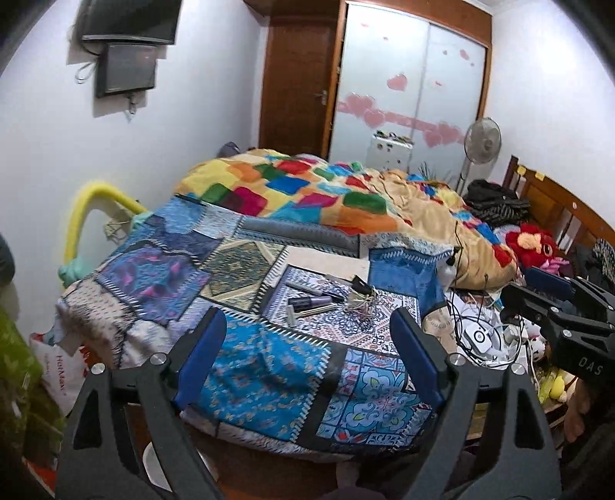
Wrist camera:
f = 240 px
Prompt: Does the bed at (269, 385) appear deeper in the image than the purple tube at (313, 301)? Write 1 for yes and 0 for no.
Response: 0

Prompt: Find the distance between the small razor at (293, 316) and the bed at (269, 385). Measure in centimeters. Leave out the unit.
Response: 13.6

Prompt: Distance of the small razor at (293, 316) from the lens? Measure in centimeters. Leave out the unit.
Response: 42.8

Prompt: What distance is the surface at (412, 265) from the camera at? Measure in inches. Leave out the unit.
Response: 25.1

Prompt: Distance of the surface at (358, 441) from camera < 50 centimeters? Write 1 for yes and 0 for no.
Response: 1

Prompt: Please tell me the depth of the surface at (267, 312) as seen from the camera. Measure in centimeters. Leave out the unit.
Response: 44.1

